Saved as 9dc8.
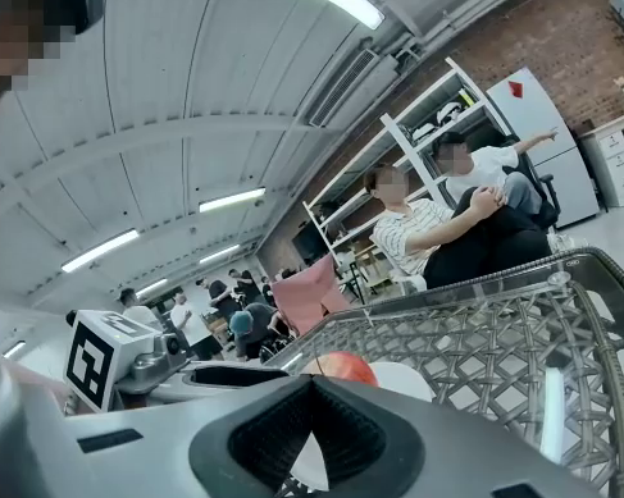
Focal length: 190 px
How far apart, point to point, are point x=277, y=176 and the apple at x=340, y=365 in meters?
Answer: 3.89
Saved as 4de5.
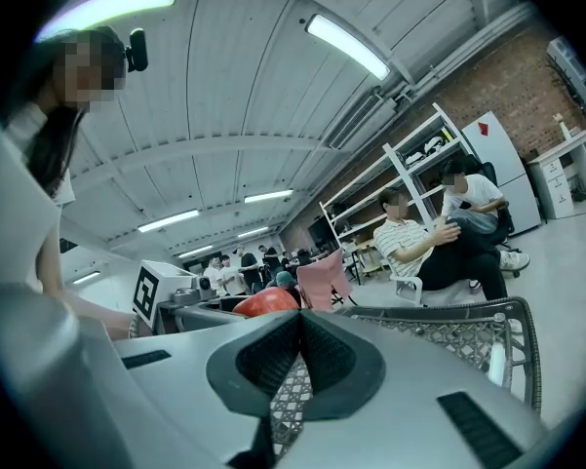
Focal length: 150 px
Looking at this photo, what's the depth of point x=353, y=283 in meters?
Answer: 2.82
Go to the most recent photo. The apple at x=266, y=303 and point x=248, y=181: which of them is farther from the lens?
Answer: point x=248, y=181
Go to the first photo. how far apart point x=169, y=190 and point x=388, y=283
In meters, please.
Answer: 3.48
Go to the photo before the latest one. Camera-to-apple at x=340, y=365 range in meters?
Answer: 0.14
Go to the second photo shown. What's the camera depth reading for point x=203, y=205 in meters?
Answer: 2.95
